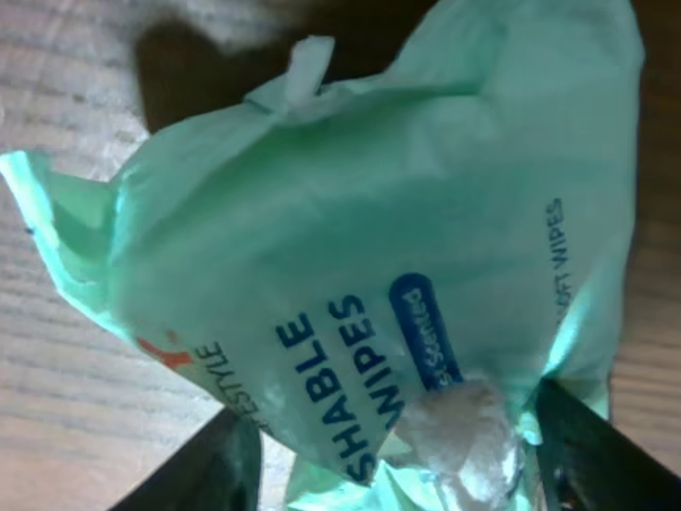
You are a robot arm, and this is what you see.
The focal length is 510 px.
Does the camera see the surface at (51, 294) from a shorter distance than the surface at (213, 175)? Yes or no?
No.

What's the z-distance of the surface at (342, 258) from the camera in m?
0.068 m.

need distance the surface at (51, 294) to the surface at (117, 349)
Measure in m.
0.016 m.

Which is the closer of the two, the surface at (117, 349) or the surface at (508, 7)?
The surface at (508, 7).

